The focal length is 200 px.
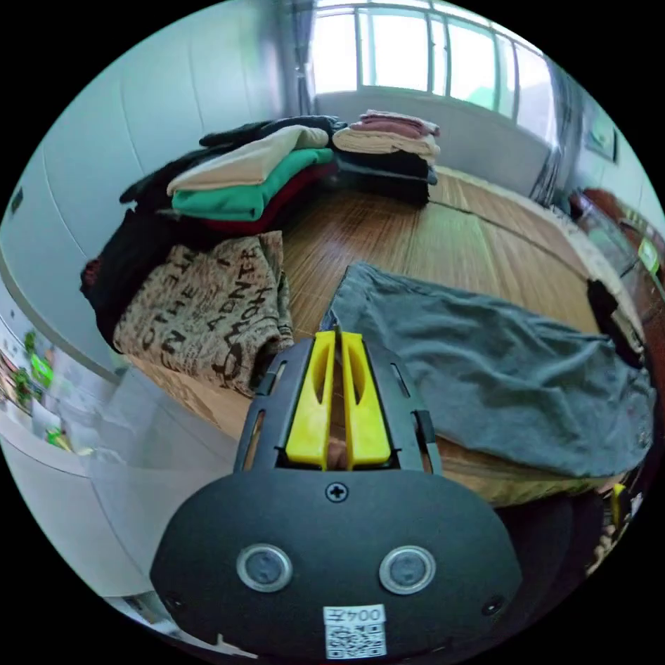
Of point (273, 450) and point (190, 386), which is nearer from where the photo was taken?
point (273, 450)

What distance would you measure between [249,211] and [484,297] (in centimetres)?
47.4

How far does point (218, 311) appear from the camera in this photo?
0.276m

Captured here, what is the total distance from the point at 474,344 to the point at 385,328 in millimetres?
134

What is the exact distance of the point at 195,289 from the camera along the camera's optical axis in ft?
1.011

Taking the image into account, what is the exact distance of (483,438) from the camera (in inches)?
6.68

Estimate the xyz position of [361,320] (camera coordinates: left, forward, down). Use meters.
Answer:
(-0.039, 0.267, -0.017)

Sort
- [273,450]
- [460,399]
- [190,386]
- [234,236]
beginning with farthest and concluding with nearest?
[234,236]
[190,386]
[460,399]
[273,450]

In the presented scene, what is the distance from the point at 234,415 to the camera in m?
0.259

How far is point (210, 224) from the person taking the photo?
1.306 ft

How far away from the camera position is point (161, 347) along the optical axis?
8.92 inches

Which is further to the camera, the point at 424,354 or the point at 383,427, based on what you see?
the point at 424,354

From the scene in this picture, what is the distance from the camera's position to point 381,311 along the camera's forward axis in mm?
283

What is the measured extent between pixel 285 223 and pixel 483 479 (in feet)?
1.991

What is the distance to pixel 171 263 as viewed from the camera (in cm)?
32.8

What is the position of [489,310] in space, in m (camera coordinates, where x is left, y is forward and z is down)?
(-0.261, 0.267, -0.039)

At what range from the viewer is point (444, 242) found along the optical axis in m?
0.402

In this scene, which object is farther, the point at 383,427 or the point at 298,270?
the point at 298,270

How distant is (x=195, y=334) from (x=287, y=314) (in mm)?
139

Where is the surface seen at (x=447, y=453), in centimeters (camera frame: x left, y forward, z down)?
(-13.2, 17.8, 13.7)

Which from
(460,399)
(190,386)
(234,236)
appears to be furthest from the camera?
(234,236)

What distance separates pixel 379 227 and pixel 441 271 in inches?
7.76

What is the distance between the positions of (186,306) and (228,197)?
23.5cm
